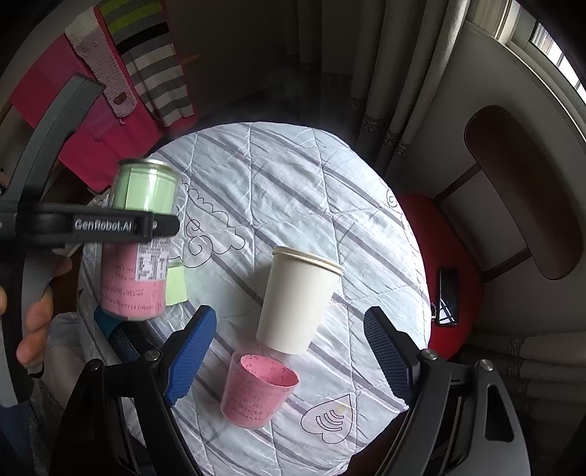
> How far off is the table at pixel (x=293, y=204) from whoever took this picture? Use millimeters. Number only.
281
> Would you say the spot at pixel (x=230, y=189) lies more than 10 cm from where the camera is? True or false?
True
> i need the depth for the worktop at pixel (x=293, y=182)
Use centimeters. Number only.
28.8
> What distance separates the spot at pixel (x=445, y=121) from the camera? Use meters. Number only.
0.456
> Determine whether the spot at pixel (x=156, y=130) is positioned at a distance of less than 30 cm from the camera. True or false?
False
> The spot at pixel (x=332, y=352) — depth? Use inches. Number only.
9.0
